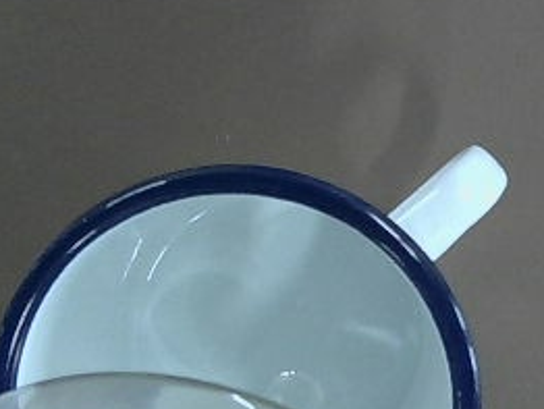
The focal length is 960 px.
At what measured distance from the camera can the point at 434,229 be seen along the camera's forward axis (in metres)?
0.24

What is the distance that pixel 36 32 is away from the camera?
1.061 ft

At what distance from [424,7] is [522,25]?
32 millimetres

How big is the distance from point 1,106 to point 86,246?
0.385 ft

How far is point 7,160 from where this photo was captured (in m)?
0.33

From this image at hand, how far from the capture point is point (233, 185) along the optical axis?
0.728ft

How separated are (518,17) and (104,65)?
13.3 cm

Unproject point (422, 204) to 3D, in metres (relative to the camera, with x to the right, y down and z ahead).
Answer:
(0.037, 0.000, 0.238)

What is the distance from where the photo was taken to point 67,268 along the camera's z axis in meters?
0.23

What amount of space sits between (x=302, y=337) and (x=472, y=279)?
6.3 centimetres

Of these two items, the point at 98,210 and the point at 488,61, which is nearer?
the point at 98,210

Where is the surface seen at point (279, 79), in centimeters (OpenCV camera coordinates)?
(0.3, -4.0, 31.5)

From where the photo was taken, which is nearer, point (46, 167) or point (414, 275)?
point (414, 275)

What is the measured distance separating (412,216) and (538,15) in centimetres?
10.5

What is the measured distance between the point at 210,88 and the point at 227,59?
11mm

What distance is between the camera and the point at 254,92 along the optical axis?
31.6 centimetres

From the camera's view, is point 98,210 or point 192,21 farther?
point 192,21

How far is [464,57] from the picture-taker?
1.008 ft

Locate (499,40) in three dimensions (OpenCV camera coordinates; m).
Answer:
(0.073, -0.053, 0.305)

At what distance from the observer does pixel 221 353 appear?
0.30 meters

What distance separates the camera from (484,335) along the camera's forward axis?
31.2 cm
